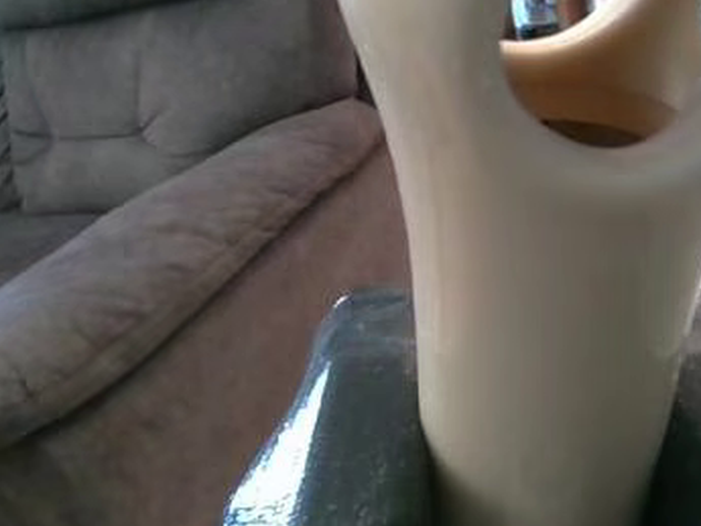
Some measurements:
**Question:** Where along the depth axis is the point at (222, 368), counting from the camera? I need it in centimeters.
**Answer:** 93.0 cm.

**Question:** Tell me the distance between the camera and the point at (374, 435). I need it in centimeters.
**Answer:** 6.5 cm.

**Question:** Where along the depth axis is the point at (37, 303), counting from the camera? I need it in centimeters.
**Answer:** 86.2 cm.

